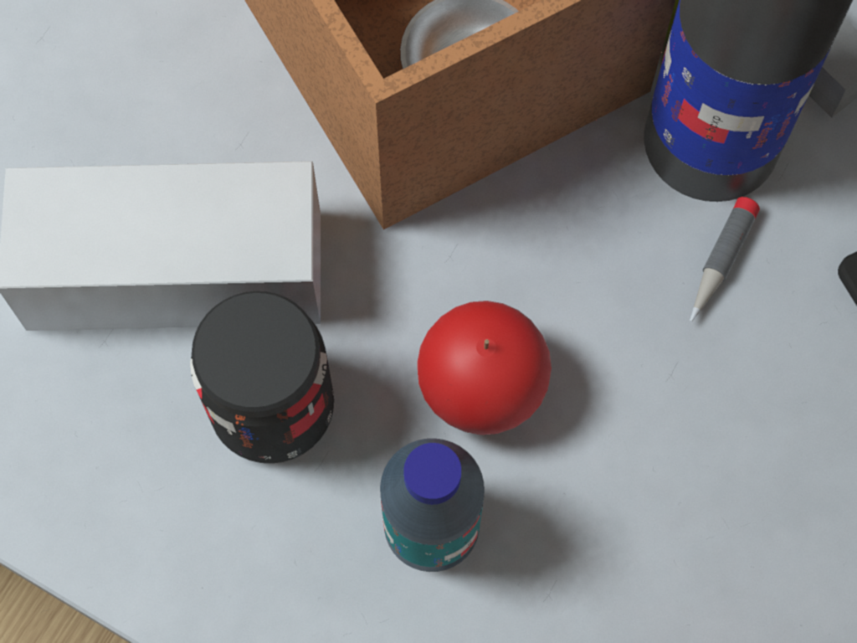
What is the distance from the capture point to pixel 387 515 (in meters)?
0.864

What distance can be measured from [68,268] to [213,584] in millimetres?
203

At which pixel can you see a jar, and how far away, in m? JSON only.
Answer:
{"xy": [263, 377], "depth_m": 0.872}

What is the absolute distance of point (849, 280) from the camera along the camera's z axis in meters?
0.992

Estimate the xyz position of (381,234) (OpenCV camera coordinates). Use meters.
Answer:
(-0.030, -0.055, 1.014)

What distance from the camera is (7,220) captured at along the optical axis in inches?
36.90

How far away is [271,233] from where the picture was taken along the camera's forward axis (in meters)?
0.935

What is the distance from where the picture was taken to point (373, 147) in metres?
0.918

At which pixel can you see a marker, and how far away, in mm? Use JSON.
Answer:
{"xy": [726, 249], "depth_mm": 994}

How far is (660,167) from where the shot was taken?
40.10 inches

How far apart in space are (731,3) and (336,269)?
0.312m

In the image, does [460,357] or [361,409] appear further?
[361,409]

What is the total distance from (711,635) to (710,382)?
0.154 meters

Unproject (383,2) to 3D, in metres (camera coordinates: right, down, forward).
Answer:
(-0.030, -0.213, 1.069)

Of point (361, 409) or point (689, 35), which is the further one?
point (361, 409)

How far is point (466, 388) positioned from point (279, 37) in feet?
0.894

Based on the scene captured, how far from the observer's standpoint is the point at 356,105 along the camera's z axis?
905 mm

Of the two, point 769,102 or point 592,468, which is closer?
point 769,102

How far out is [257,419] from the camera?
0.881 m
